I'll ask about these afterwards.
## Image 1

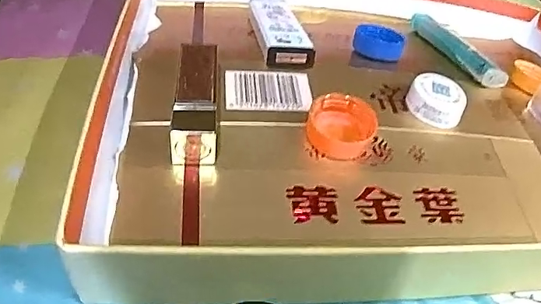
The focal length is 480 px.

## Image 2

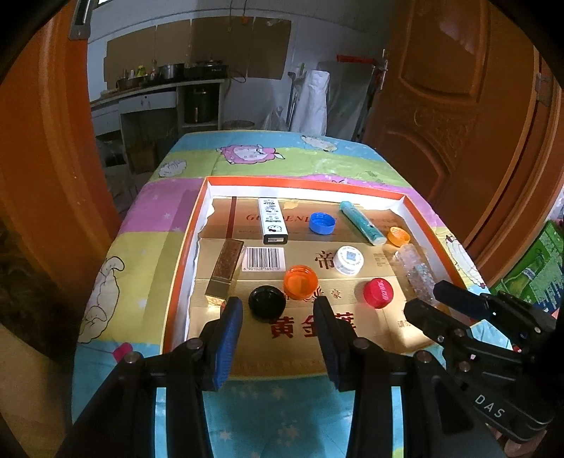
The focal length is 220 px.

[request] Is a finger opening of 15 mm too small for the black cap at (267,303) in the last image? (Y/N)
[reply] Y
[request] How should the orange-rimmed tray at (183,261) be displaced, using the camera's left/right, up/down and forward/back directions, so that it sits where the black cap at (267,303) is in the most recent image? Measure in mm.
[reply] 73 mm to the right, 33 mm down and 4 mm back
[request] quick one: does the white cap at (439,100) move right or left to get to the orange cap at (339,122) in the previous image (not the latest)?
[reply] left
